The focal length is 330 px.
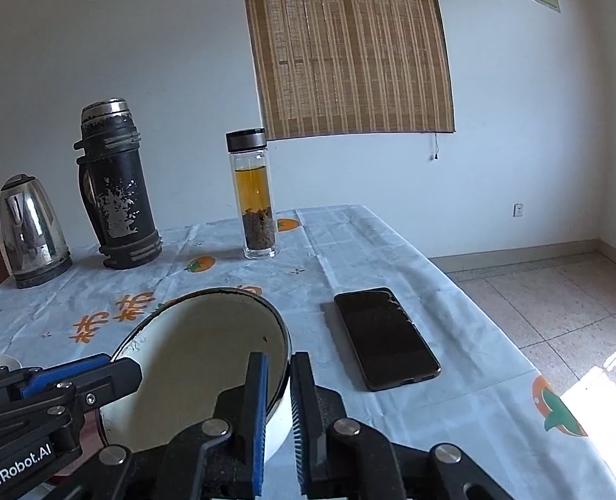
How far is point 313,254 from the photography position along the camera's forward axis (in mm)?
569

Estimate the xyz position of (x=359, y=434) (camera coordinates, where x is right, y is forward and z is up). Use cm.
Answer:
(1.4, 7.5, -4.7)

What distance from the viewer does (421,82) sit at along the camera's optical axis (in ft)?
5.780

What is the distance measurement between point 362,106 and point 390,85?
0.228 m

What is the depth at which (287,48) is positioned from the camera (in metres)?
1.649

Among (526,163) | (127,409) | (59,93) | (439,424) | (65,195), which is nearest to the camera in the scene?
(127,409)

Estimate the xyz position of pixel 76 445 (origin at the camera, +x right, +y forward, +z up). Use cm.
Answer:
(-7.6, 7.6, -6.5)

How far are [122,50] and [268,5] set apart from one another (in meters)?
0.887

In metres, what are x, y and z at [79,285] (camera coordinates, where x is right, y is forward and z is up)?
(-0.438, 0.526, -0.062)

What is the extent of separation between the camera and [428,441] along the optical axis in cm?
21.5

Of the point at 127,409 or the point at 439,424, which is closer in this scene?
the point at 127,409

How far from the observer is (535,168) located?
78.85 inches

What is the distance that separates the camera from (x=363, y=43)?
166.2 centimetres

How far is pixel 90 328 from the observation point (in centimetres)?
38.4

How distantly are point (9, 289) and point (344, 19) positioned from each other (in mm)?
2029

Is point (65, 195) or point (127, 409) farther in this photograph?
point (65, 195)

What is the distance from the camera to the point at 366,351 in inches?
12.53

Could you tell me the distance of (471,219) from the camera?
82.24 inches

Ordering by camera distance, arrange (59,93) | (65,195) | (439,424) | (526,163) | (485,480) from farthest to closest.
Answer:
(526,163), (65,195), (59,93), (439,424), (485,480)

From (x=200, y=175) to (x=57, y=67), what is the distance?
1.264 metres

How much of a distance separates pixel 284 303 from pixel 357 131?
5.438ft

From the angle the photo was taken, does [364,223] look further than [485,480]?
Yes

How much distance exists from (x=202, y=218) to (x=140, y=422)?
186.1cm
